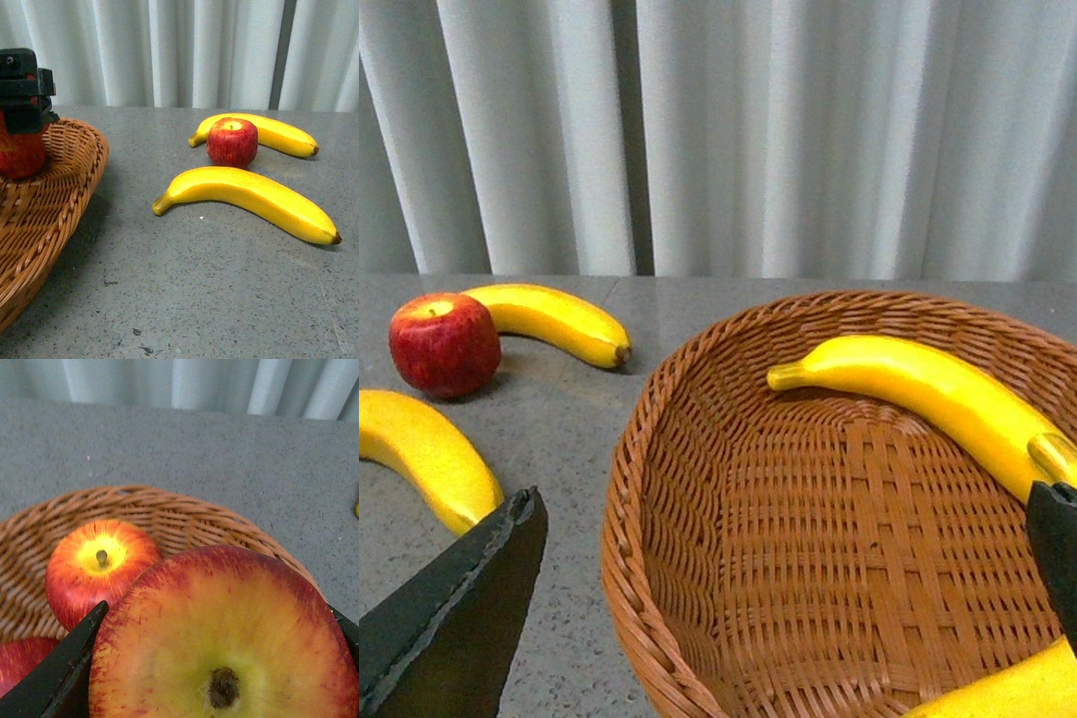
From the spot at (974, 212) to the table apple seen at (445, 346) it is 50.4 cm.
From the viewpoint of this photo, the table apple seen at (445, 346) is 38.4 cm away.
The distance between the lens and the spot at (675, 499) is 27.0 cm.
In this image, the depth of the spot at (974, 212) is roughly 59.8 cm.
The depth of the spot at (716, 385) is 34.7 cm.
In the real scene, the spot at (716, 385) and the spot at (1022, 103) are separated by 42.2 cm, point to point.
